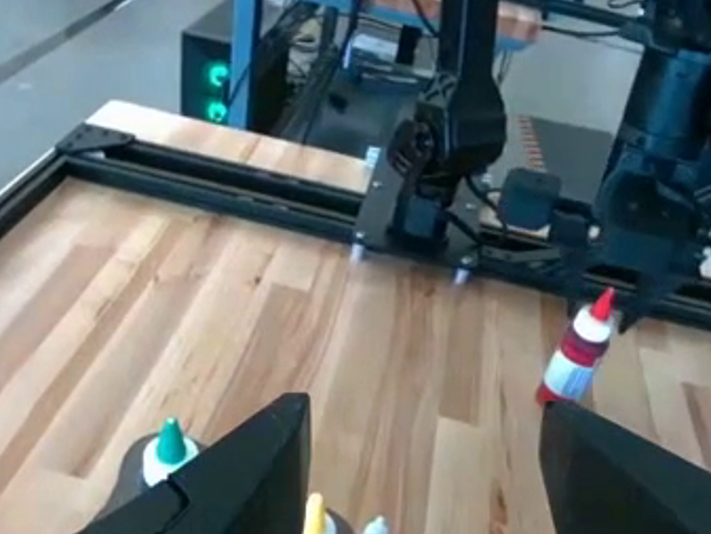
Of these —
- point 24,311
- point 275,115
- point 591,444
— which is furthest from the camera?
point 275,115

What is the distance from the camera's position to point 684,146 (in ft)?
1.39

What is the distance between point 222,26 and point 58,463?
1.90 m

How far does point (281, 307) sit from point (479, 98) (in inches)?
9.99

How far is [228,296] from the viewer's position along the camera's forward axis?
610mm

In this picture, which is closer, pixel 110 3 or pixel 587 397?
pixel 587 397

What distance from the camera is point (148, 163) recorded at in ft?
2.47

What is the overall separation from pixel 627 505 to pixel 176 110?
110.54 inches

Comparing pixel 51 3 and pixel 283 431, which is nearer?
pixel 283 431

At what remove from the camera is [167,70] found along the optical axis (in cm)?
300.0

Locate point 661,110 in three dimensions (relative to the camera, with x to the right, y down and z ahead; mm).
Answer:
(188, -96, 420)

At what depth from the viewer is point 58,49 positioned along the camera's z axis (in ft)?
9.78

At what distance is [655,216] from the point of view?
1.444ft

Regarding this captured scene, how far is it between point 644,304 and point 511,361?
13.8 cm

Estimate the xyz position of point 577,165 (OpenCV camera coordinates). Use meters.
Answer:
(0.850, -0.385, 2.620)

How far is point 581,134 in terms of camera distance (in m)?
2.87

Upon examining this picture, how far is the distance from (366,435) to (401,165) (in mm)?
273

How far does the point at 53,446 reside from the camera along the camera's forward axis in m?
0.46

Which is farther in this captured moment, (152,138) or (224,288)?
(152,138)

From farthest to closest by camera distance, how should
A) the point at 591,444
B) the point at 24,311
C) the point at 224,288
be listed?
1. the point at 224,288
2. the point at 24,311
3. the point at 591,444

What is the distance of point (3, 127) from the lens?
2.41 m

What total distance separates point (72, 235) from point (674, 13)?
523 mm

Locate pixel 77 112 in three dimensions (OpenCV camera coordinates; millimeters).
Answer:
(-1018, -560, 2572)
